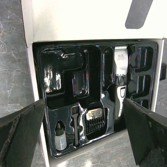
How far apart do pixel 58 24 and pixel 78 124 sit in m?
0.168

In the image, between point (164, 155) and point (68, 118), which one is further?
point (68, 118)

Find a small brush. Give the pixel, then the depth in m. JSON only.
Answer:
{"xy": [75, 125], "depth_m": 0.245}

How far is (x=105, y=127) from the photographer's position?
28.3 centimetres

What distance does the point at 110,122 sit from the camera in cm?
28.7

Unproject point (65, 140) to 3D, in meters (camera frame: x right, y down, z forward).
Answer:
(-0.031, 0.102, 0.243)

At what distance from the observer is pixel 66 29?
17.9cm

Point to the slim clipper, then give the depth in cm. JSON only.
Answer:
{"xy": [121, 81], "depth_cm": 27.2}

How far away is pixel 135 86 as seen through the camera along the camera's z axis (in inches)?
12.10

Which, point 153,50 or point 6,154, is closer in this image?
point 6,154

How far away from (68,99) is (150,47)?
202 millimetres

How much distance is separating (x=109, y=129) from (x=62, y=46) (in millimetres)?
196

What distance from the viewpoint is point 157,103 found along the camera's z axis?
440 millimetres

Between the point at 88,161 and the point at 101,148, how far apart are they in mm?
48

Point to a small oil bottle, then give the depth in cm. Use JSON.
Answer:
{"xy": [60, 137], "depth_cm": 23.6}

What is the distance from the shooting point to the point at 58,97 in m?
0.257

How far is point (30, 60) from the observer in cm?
17.5

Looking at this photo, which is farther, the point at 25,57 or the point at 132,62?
the point at 132,62

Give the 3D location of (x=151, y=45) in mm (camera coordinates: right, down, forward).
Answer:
(142, -79, 281)

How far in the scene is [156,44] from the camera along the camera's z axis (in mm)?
284
